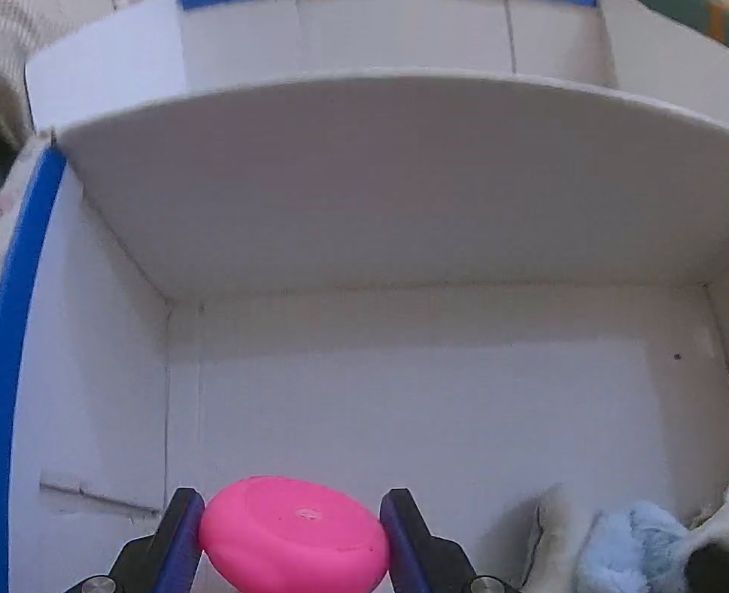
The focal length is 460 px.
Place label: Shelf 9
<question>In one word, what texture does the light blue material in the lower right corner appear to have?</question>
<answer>Fluffy</answer>
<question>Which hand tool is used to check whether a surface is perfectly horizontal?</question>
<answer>A spirit level</answer>
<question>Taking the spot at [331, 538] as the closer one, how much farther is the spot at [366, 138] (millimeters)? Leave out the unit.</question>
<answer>62</answer>
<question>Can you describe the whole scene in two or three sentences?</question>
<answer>A gripper with two dark fingers holds a smooth, rounded, bright pink object over an open white box with blue edging. In the lower right corner of the box is a soft item with light blue and white parts and a black spot. Most of the rest of the box is empty.</answer>
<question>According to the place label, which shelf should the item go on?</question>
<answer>Shelf 9</answer>
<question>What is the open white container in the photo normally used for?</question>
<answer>It is used for storing or carrying things.</answer>
